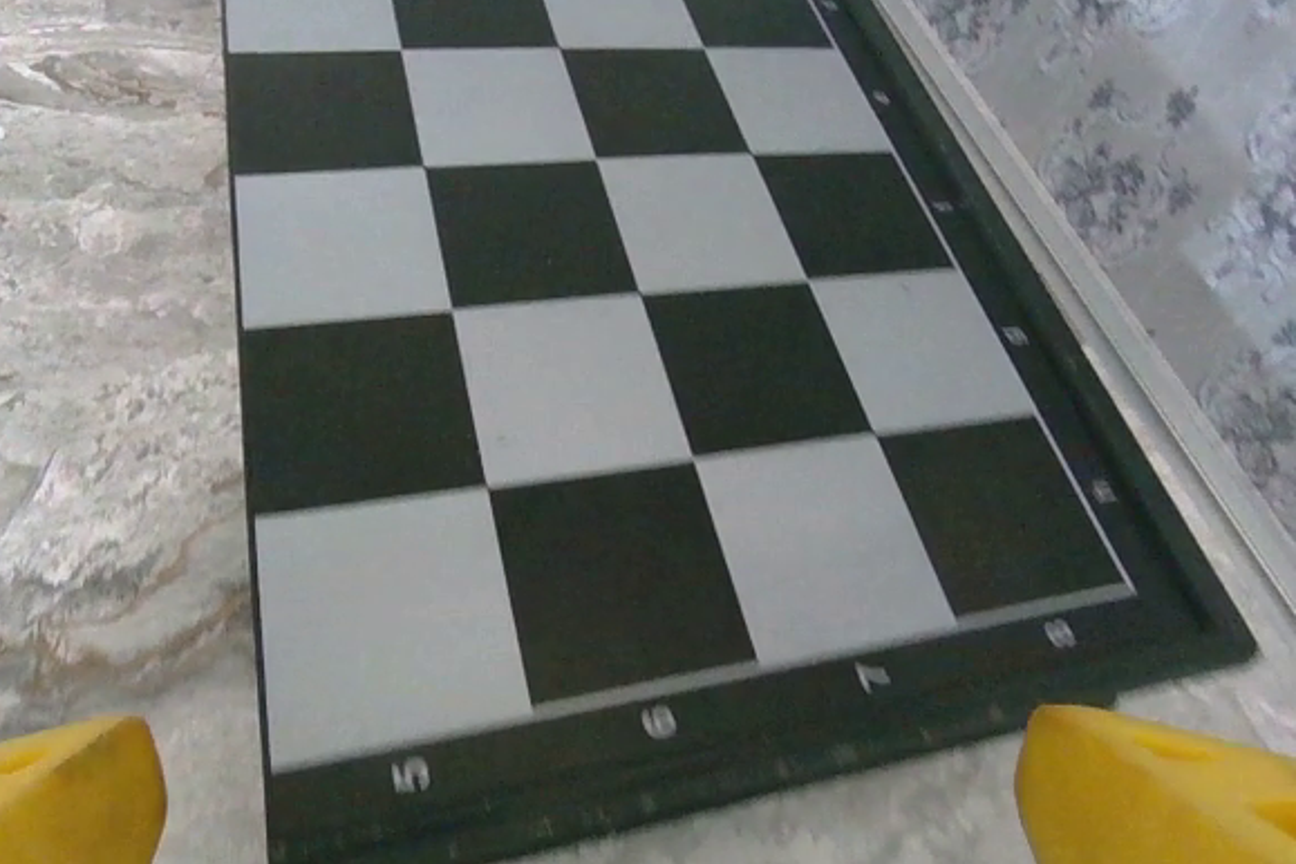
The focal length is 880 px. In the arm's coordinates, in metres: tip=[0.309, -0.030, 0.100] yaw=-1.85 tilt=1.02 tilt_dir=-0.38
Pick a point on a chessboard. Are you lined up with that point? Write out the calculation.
Chessboard: at (603, 370)
Spot straight below the gripper: (545, 824)
Gap right in the picture ~ 0.011 m
Gap up in the picture ~ 0.082 m
Picture right, in the arm's axes = (cos(yaw), sin(yaw)) = (cos(-1.85), sin(-1.85)) = (-0.276, -0.961)
Picture up, in the arm's axes = (-sin(yaw), cos(yaw)) = (0.961, -0.276)
Move = gap right * picture right + gap up * picture up = 0.011 * (-0.276, -0.961) + 0.082 * (0.961, -0.276) = (0.076, -0.033) m
Target = tip + move = (0.309, -0.030) + (0.076, -0.033) = (0.385, -0.063) m
Length of the move = sqrt(0.076**2 + (-0.033)**2) = 0.083 m
Lined up (within 0.02 m)? 0.083 >= 0.02, so no
